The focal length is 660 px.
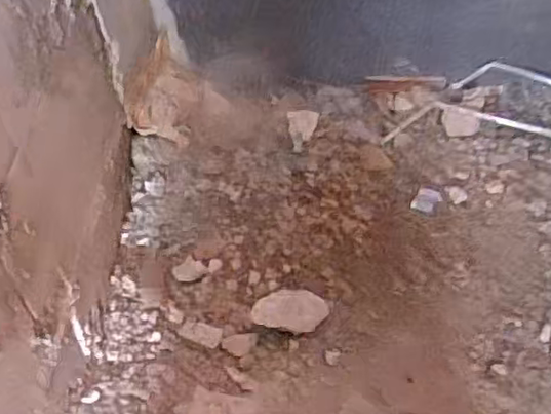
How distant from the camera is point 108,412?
895 mm

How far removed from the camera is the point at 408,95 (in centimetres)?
131.0

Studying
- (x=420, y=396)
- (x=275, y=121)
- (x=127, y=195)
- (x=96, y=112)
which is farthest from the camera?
(x=275, y=121)

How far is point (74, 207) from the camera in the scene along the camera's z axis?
0.90 meters

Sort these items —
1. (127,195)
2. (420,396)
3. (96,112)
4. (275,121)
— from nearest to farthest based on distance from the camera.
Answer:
(420,396) < (96,112) < (127,195) < (275,121)

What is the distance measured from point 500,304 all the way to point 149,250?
0.57 metres

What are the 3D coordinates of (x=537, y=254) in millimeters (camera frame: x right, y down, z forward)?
(420, 79, 1077)

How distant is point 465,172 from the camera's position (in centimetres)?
121.5

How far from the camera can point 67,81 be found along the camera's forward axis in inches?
34.25

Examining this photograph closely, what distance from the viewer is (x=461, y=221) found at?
3.752 ft

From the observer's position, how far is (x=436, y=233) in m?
1.13

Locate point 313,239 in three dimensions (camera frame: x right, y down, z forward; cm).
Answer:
(6.3, 5.8, 111.8)

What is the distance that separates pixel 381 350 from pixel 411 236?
236mm

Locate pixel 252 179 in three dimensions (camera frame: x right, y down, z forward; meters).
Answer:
(-0.042, -0.048, 1.212)

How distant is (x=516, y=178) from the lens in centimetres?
119.1

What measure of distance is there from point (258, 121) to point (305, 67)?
16.4cm

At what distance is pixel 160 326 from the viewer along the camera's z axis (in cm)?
100.9

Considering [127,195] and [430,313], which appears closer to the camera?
[430,313]

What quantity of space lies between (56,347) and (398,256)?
1.847 ft

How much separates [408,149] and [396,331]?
399 mm

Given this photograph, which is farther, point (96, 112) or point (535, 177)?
point (535, 177)

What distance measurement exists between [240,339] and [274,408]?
5.62 inches

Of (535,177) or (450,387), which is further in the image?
(535,177)
